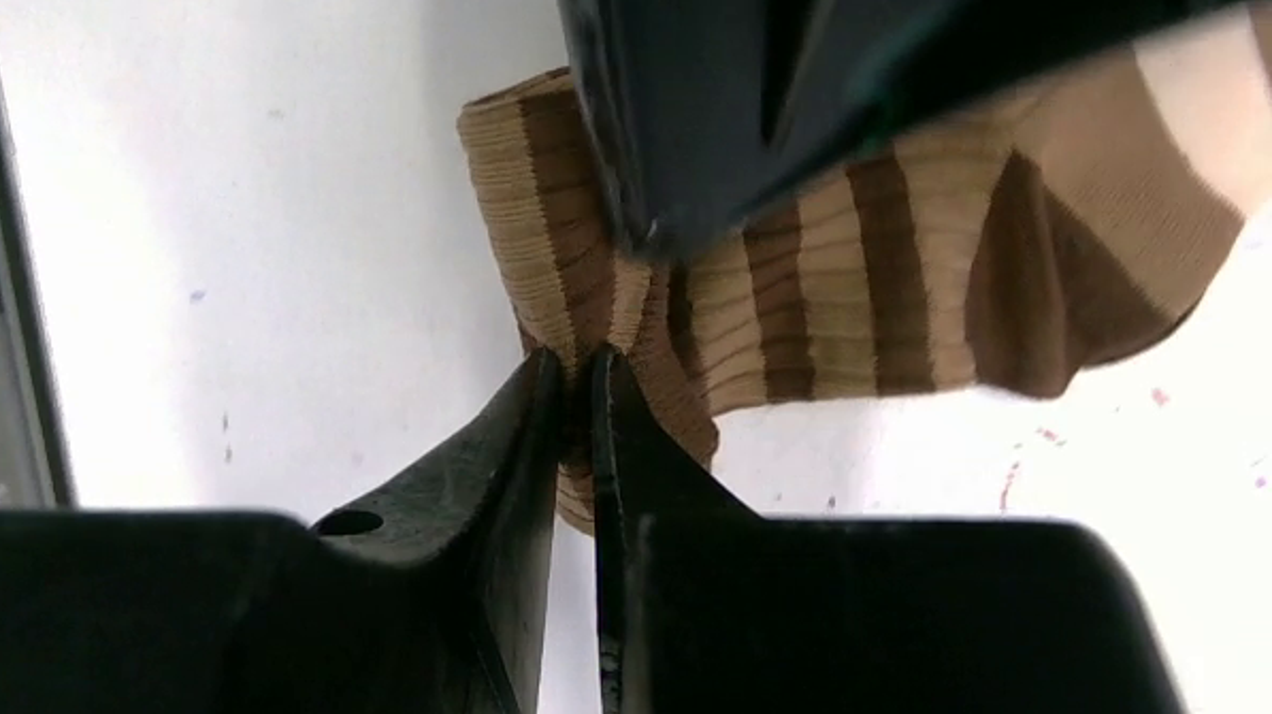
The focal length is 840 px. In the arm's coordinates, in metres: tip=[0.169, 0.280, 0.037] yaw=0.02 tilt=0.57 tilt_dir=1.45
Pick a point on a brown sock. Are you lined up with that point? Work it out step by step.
Brown sock: at (1032, 237)
Going straight down, the gripper lands at: (577, 370)
Error right in the image: about 0.090 m
Error up in the image: about 0.019 m
Image right, in the arm's axes = (cos(yaw), sin(yaw)) = (cos(0.02), sin(0.02)) = (1.000, 0.020)
Image up, in the arm's axes = (-sin(yaw), cos(yaw)) = (-0.020, 1.000)
Move = error right * image right + error up * image up = 0.090 * (1.000, 0.020) + 0.019 * (-0.020, 1.000) = (0.090, 0.021) m
Target = tip + move = (0.169, 0.280) + (0.090, 0.021) = (0.259, 0.301) m
Distance to move = sqrt(0.090^2 + 0.021^2) = 0.092 m
Lined up (within 0.02 m)? 0.092 >= 0.02, so no
